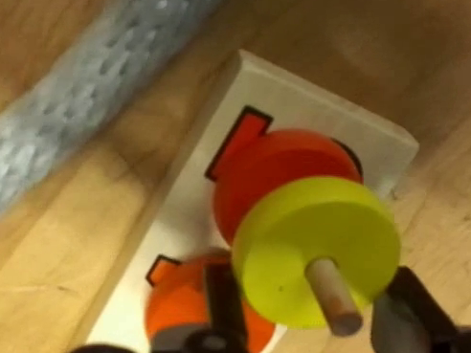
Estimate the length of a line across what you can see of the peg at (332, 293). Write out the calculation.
Physical span ≈ 1.8 cm
Edges: (317, 260), (352, 335)
Span in the image = √((352 - 317)² + (335 - 260)²) = 83 px
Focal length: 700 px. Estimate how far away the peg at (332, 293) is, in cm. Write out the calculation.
Distance = focal length × physical span / span in the image = 700 × 1.8 / 83 = 15.2 cm
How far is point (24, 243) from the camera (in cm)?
19.5
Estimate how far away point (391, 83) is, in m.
0.180
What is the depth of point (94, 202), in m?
0.191
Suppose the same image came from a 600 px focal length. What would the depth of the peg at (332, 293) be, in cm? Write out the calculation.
Distance = focal length × physical span / span in the image = 600 × 1.8 / 83 = 13.0 cm
